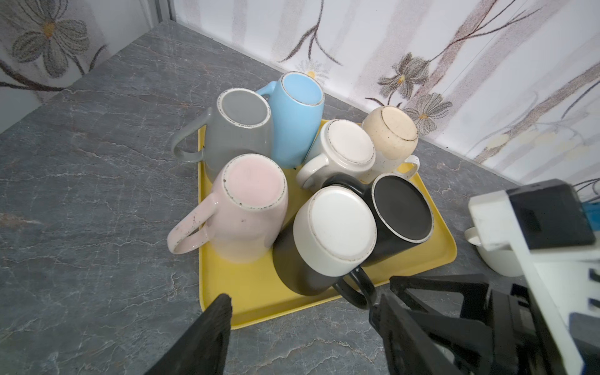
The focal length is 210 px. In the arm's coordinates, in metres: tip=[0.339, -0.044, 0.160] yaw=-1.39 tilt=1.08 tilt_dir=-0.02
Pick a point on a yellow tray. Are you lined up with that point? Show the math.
Yellow tray: at (263, 300)
Spot straight below the gripper: (255, 319)
Gap right in the picture ≈ 0.008 m
Gap up in the picture ≈ 0.017 m
Picture right, in the arm's axes = (cos(yaw), sin(yaw)) = (cos(-1.39), sin(-1.39)) = (0.180, -0.984)
Picture up, in the arm's axes = (-sin(yaw), cos(yaw)) = (0.984, 0.180)
Move = gap right · picture right + gap up · picture up = 0.008 · (0.180, -0.984) + 0.017 · (0.984, 0.180) = (0.018, -0.005) m
Target = tip + move = (0.339, -0.044) + (0.018, -0.005) = (0.357, -0.049) m
Distance to move = √(0.018² + (-0.005)²) = 0.019 m
Lined up (within 0.02 m)? 0.019 < 0.02, so yes
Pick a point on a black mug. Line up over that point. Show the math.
Black mug: at (394, 199)
Spot straight below the gripper: (255, 319)
Gap right in the picture ≈ 0.127 m
Gap up in the picture ≈ 0.103 m
Picture right, in the arm's axes = (cos(yaw), sin(yaw)) = (cos(-1.39), sin(-1.39)) = (0.180, -0.984)
Picture up, in the arm's axes = (-sin(yaw), cos(yaw)) = (0.984, 0.180)
Move = gap right · picture right + gap up · picture up = 0.127 · (0.180, -0.984) + 0.103 · (0.984, 0.180) = (0.124, -0.106) m
Target = tip + move = (0.339, -0.044) + (0.124, -0.106) = (0.463, -0.150) m
Distance to move = √(0.124² + (-0.106)²) = 0.163 m
Lined up before moving (within 0.02 m)? 0.163 ≥ 0.02, so no
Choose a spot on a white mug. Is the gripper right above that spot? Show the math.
White mug: at (342, 149)
Spot straight below the gripper: (255, 319)
Gap right in the picture ≈ 0.077 m
Gap up in the picture ≈ 0.169 m
Picture right, in the arm's axes = (cos(yaw), sin(yaw)) = (cos(-1.39), sin(-1.39)) = (0.180, -0.984)
Picture up, in the arm's axes = (-sin(yaw), cos(yaw)) = (0.984, 0.180)
Move = gap right · picture right + gap up · picture up = 0.077 · (0.180, -0.984) + 0.169 · (0.984, 0.180) = (0.180, -0.045) m
Target = tip + move = (0.339, -0.044) + (0.180, -0.045) = (0.519, -0.089) m
Distance to move = √(0.180² + (-0.045)²) = 0.186 m
Lined up (within 0.02 m)? 0.186 ≥ 0.02, so no
